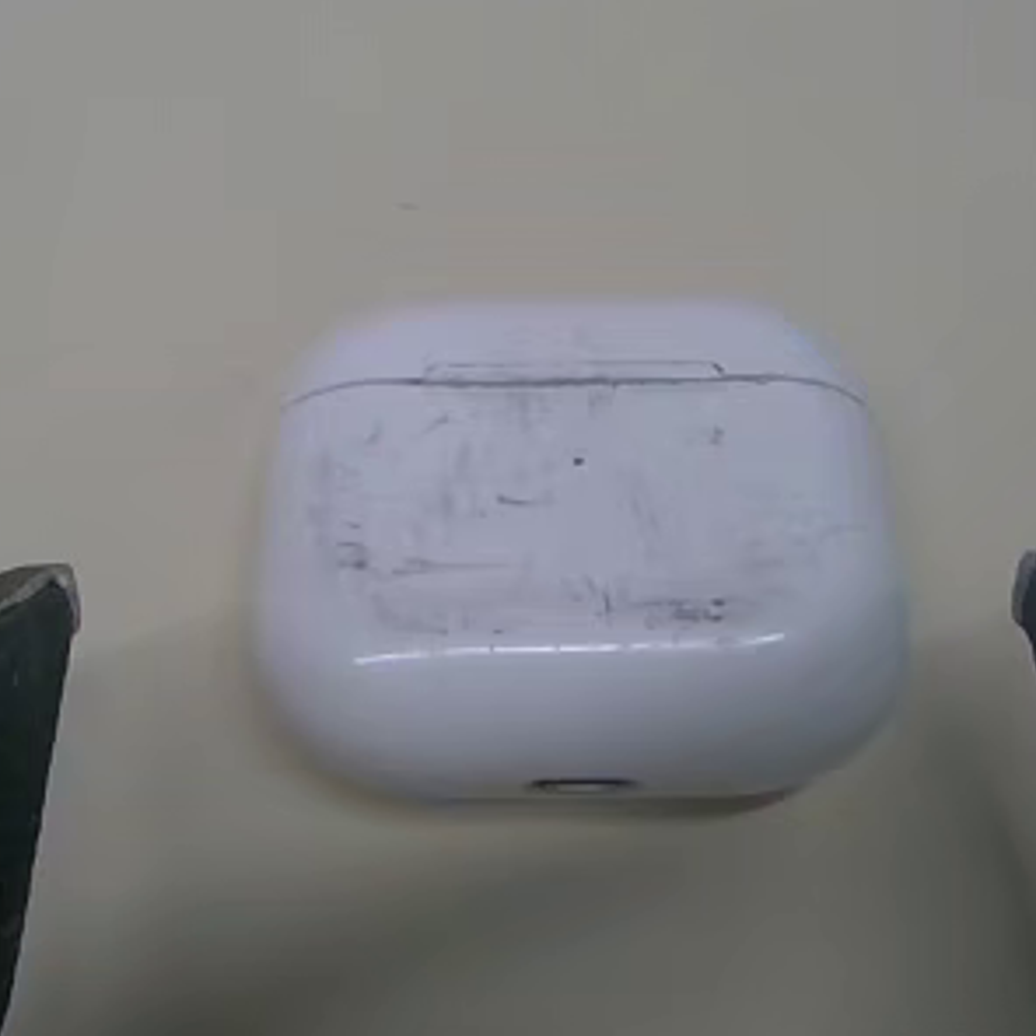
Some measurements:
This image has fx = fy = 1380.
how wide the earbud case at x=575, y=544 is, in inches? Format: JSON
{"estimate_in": 1.9}
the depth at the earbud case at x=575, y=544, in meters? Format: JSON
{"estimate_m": 0.099}
